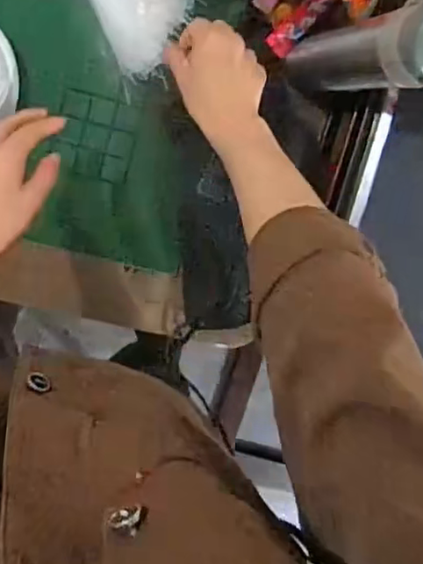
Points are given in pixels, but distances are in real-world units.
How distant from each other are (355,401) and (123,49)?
44.6 centimetres

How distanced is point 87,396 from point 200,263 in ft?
0.934

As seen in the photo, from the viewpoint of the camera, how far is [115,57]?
1.960 feet

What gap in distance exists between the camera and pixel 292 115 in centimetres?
67.9

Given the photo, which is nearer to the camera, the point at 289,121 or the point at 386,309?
the point at 386,309

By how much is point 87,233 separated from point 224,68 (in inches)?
10.39

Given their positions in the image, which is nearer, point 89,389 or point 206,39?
point 89,389

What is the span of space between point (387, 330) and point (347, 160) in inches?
13.30

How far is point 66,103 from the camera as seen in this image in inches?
23.90

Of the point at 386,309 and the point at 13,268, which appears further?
the point at 13,268

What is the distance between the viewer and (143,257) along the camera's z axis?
2.226 ft

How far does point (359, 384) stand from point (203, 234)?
0.377m

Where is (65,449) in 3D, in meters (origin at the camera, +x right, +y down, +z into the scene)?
(-0.084, 0.093, 0.349)

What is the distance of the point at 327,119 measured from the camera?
65.6cm

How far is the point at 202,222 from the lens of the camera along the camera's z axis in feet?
2.184

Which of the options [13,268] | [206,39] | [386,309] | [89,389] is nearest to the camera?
[386,309]

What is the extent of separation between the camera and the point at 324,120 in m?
0.660

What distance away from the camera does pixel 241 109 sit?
481 millimetres

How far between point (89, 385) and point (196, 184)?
0.955 feet

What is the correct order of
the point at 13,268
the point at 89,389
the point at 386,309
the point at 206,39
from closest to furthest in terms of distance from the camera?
the point at 386,309
the point at 89,389
the point at 206,39
the point at 13,268

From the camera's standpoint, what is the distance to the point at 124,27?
591 mm

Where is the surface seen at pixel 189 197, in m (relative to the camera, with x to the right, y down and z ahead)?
(-0.026, -0.097, 0.660)

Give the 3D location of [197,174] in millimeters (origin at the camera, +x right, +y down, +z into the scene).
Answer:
(-17, -121, 652)
